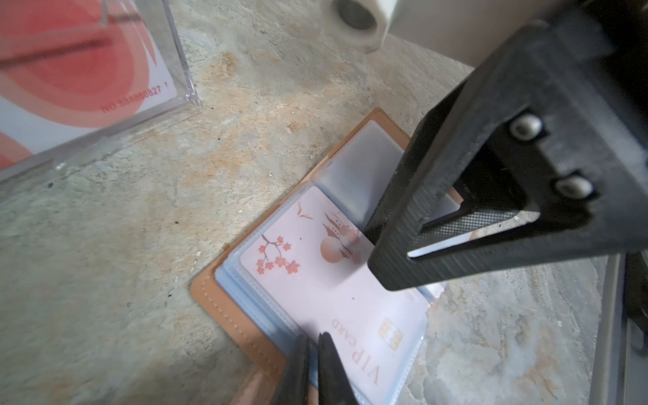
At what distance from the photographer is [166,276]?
9.6 cm

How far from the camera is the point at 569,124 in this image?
2.44 inches

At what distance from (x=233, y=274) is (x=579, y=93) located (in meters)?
0.127

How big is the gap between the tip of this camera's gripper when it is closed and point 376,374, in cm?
3.6

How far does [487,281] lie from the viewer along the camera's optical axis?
0.505 feet

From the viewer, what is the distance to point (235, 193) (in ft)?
0.388

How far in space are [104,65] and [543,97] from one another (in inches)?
6.32

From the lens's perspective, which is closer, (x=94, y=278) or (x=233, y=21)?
(x=94, y=278)

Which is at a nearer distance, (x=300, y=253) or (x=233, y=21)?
(x=300, y=253)

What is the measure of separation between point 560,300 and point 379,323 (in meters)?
0.170

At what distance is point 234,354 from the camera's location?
0.094 m

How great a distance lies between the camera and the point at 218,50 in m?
0.148

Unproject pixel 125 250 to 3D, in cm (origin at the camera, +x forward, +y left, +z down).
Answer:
(9.5, 7.9, 1.5)

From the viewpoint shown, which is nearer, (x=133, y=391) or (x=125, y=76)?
(x=133, y=391)

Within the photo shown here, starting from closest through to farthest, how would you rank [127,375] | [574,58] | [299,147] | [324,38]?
[574,58], [127,375], [299,147], [324,38]

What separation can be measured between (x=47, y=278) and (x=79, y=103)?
0.068 metres

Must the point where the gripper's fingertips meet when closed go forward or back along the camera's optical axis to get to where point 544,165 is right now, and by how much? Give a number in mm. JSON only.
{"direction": "back", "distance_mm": 27}

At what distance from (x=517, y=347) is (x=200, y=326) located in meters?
0.188

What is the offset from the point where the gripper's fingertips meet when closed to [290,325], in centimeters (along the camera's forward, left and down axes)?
(0.6, 1.1, -0.3)

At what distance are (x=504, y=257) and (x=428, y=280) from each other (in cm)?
2.6

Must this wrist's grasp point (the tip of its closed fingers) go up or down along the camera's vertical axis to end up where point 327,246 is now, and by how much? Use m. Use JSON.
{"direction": "up", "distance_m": 0.034}

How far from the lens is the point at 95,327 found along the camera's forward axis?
0.273ft

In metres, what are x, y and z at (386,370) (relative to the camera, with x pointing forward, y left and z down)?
(0.106, -0.034, 0.070)

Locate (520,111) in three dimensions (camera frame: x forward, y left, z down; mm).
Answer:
(65, -60, -27)

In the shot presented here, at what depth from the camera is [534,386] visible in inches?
5.43

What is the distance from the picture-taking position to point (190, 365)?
3.47 inches

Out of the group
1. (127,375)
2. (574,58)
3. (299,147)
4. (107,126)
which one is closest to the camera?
(574,58)
